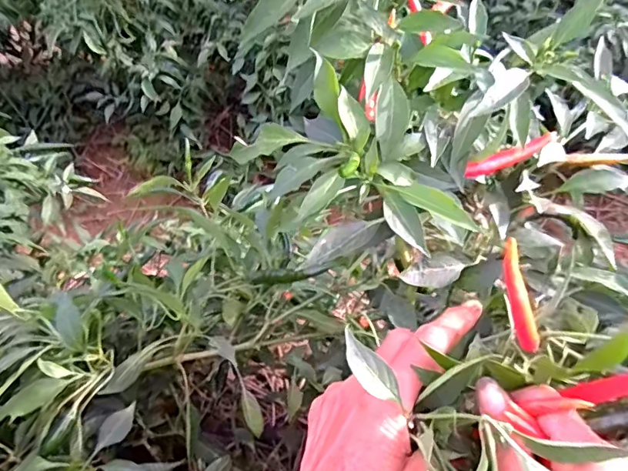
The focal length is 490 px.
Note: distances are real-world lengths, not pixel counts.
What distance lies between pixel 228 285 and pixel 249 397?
0.10 meters

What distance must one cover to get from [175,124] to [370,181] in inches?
41.05

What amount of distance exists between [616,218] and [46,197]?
0.64 meters

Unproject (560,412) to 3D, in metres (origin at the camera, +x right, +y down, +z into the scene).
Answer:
(0.112, 0.080, 0.224)

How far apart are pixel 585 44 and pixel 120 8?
3.325 ft

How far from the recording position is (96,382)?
372 millimetres

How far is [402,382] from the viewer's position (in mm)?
250

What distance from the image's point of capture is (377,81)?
0.964 ft

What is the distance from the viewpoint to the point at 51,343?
358 millimetres

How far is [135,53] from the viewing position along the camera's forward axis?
3.761ft

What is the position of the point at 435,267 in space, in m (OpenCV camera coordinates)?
(0.078, 0.020, 0.316)

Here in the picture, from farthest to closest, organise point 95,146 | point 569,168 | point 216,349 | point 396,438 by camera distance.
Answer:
point 95,146, point 216,349, point 569,168, point 396,438

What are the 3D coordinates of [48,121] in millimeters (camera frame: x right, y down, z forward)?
(-686, -293, 1275)

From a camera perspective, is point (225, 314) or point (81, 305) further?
point (225, 314)

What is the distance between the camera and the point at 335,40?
30.3cm

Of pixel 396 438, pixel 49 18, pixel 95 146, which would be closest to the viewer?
pixel 396 438

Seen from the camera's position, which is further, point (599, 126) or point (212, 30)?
point (212, 30)

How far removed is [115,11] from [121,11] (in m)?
0.02

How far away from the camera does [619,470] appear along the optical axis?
19.7 cm

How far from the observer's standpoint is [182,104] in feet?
4.00

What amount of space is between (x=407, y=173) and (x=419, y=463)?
6.38 inches

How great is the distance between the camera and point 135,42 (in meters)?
1.13

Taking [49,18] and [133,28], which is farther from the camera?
[133,28]
